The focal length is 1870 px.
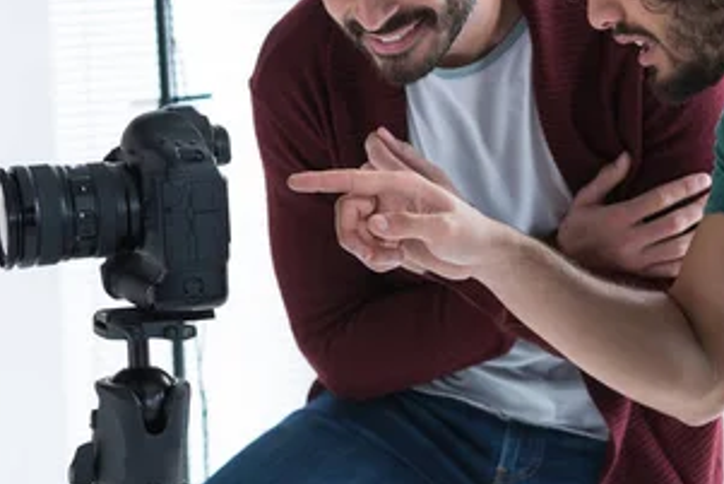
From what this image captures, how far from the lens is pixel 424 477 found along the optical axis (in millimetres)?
2027

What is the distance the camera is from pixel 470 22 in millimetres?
1960

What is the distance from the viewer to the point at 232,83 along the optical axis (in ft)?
10.5

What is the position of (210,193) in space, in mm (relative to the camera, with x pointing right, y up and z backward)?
(-126, 40, -1568)

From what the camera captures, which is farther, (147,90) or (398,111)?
(147,90)

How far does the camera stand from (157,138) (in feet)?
5.17

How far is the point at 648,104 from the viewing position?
6.41 ft

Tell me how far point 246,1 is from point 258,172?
11.5 inches

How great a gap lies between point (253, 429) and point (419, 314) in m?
1.33

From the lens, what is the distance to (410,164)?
1.85 metres

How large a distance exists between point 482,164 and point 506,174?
0.03m

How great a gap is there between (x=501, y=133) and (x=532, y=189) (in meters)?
0.07

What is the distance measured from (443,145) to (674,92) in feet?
1.17

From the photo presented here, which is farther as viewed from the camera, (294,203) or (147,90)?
(147,90)

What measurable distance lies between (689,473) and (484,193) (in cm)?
38

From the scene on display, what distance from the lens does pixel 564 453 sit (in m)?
2.02

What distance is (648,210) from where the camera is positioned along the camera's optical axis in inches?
74.2

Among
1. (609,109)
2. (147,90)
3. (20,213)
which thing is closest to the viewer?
(20,213)

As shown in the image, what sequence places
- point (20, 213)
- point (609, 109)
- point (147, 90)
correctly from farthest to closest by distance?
point (147, 90) → point (609, 109) → point (20, 213)

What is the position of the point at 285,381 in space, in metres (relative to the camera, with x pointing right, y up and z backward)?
(-0.13, -0.24, -3.28)

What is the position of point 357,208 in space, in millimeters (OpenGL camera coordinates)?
(-4, 32, -1772)

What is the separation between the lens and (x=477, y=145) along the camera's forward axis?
201 cm
